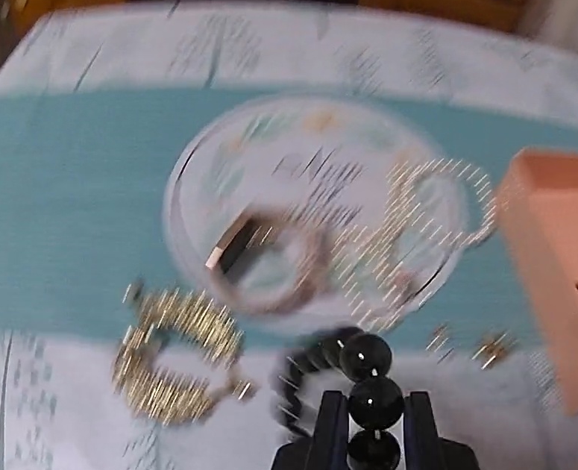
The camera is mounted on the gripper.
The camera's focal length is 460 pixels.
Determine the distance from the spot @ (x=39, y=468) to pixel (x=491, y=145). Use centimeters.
40.5 centimeters
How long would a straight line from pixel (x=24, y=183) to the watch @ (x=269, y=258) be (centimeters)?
21.0 centimeters
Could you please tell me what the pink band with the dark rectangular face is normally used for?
Telling time or tracking activity
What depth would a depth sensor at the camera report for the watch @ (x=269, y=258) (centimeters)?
28.6 centimeters
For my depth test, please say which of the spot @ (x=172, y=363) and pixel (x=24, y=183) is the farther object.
pixel (x=24, y=183)
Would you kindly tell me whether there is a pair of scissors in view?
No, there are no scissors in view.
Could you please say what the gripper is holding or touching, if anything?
The gripper is holding a string of round black beads.
